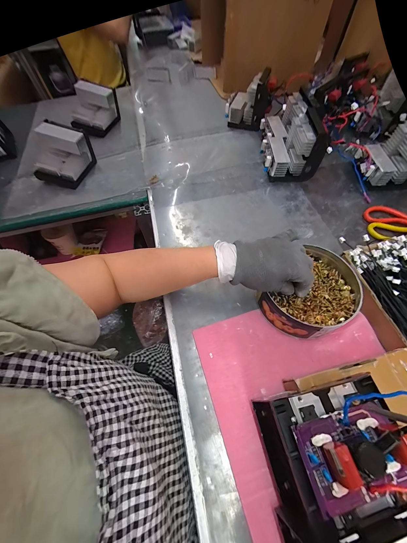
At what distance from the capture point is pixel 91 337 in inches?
10.28

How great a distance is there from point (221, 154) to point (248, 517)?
0.703m

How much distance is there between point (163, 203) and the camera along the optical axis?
52.0cm

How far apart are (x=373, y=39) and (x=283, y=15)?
27.2cm

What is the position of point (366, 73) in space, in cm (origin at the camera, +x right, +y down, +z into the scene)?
(43.7, -52.8, 58.1)

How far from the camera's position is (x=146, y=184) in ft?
1.770

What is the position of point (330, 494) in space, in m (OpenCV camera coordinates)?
(0.108, 0.191, 0.186)

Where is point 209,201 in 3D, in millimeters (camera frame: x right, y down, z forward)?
(14, -166, 517)

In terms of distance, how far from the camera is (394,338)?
1.033 feet

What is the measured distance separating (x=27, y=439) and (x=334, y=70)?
3.378 ft

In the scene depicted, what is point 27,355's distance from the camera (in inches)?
6.73

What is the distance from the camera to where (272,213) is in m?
0.497

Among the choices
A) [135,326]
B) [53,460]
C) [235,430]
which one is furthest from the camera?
[135,326]

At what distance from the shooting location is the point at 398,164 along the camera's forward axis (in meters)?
0.496

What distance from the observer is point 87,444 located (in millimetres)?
174

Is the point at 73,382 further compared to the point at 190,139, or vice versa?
the point at 190,139

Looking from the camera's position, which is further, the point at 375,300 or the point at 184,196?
the point at 184,196

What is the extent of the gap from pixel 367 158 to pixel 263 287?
458mm

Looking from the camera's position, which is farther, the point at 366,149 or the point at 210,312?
the point at 366,149

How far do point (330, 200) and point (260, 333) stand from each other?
0.370 metres

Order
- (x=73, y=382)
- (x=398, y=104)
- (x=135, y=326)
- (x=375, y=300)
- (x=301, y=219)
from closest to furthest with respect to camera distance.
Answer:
(x=73, y=382)
(x=375, y=300)
(x=301, y=219)
(x=398, y=104)
(x=135, y=326)

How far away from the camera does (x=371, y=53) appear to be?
639 millimetres

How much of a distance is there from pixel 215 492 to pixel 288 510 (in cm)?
8.4
